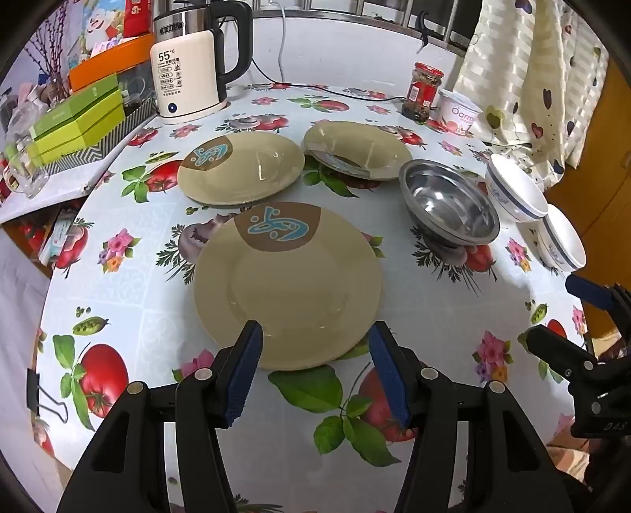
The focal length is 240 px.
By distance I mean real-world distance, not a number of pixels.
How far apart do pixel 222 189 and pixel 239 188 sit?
19 mm

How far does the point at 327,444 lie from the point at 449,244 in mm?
214

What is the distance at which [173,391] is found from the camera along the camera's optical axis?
6.9 cm

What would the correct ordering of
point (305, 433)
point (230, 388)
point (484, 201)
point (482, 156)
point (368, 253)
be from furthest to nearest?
point (482, 156) > point (484, 201) > point (368, 253) > point (305, 433) > point (230, 388)

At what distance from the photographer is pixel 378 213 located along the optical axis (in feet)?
0.82

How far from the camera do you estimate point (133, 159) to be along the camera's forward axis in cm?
28.1

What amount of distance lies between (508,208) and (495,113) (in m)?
0.51

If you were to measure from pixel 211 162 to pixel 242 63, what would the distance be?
0.775 ft

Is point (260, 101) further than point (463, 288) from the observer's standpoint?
Yes

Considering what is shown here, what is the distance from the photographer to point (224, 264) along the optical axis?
19.1 cm

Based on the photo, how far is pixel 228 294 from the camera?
17.9 cm

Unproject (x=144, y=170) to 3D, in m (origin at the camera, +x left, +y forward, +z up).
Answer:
(0.241, 0.265, 0.135)

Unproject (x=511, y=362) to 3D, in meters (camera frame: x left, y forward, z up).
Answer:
(-0.196, 0.166, -0.097)

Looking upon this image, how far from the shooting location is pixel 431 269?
0.709 ft

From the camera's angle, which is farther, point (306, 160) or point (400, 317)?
point (306, 160)

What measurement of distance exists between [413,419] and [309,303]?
13.0cm

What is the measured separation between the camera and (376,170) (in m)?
0.28

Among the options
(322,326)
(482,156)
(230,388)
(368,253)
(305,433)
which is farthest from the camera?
(482,156)

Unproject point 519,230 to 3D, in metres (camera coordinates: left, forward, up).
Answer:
(-0.318, 0.274, 0.054)

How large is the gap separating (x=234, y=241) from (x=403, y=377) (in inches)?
6.83

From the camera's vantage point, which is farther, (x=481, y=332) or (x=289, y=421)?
(x=481, y=332)

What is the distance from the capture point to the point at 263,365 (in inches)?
5.79

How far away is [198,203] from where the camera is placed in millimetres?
236
